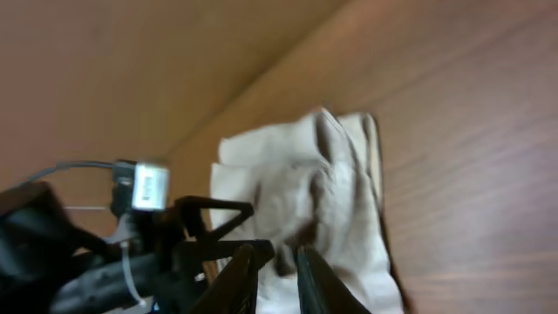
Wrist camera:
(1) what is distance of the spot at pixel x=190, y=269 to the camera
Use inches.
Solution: 8.0 in
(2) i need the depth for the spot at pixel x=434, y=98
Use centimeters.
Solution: 32.0 cm
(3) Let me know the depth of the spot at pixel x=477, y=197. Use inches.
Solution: 11.0 in
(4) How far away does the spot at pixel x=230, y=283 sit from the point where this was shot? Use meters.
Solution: 0.066 m
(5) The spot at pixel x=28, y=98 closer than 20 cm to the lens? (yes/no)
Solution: No
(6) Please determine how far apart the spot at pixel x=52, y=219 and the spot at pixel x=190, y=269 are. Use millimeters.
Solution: 114 mm
